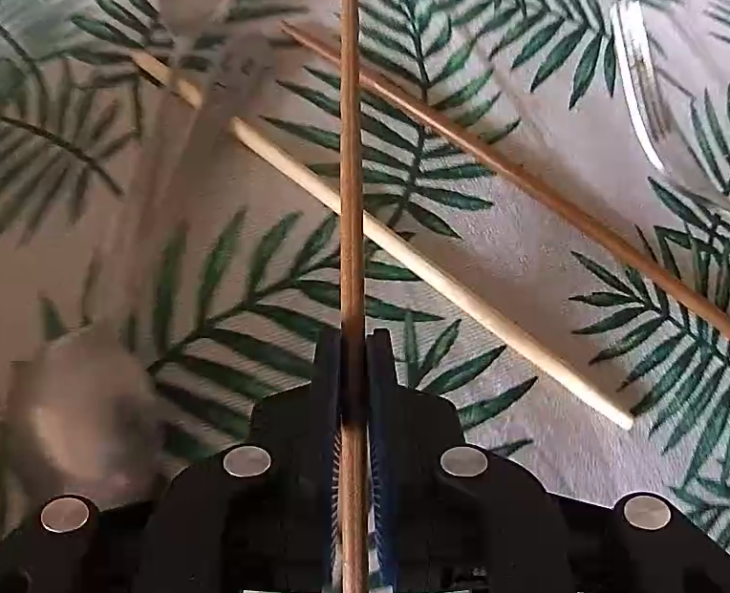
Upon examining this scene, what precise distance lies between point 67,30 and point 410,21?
0.433 ft

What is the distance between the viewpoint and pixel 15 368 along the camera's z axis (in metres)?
0.140

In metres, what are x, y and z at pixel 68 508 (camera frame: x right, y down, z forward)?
(-0.040, 0.031, 0.071)

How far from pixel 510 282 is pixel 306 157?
71mm

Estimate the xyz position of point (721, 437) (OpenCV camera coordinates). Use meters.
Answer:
(0.106, 0.047, 0.150)

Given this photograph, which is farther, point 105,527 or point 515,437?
point 515,437

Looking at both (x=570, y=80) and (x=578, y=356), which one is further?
(x=570, y=80)

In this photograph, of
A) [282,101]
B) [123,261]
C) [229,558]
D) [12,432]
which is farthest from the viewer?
[282,101]

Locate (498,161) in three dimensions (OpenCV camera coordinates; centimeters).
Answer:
(4.1, -4.1, 17.5)

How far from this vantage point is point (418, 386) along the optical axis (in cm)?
15.1

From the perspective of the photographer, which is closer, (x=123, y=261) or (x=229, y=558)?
(x=229, y=558)

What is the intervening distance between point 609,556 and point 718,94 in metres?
0.211

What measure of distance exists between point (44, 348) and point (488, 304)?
0.123m

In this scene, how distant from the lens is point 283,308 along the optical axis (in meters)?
0.156

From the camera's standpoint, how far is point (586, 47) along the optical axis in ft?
0.667

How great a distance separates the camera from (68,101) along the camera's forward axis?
0.569 ft

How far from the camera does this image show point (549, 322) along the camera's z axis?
160 mm

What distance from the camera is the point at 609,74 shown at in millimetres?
199

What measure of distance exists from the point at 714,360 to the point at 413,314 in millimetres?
97

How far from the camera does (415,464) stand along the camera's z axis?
0.086 meters

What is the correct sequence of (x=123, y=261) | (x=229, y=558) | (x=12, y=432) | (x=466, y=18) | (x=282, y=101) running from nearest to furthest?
(x=229, y=558) < (x=12, y=432) < (x=123, y=261) < (x=282, y=101) < (x=466, y=18)

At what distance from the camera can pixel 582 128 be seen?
187mm

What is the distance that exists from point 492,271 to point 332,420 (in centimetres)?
8.7
